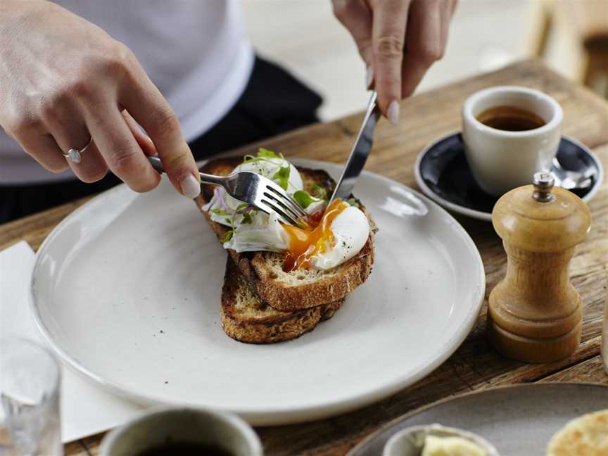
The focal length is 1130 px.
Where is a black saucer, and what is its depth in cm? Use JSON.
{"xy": [462, 186], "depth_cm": 79.7}
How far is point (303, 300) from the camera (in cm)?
66.1
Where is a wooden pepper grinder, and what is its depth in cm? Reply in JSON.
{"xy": [537, 272], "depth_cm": 62.1}
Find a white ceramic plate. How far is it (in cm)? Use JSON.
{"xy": [178, 339], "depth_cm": 65.9}
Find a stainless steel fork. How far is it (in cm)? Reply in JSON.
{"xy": [253, 193], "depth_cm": 69.3}
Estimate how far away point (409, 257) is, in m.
0.72
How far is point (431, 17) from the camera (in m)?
0.80
